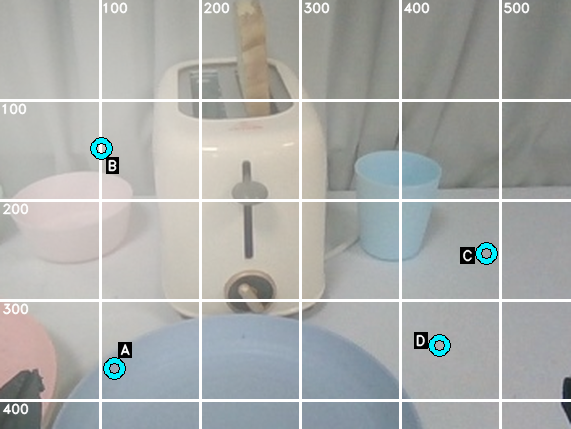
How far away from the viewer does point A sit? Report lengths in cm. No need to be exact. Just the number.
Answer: 43
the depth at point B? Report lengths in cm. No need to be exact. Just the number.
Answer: 65
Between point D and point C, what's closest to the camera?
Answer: point D
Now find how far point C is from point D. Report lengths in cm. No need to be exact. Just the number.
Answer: 15
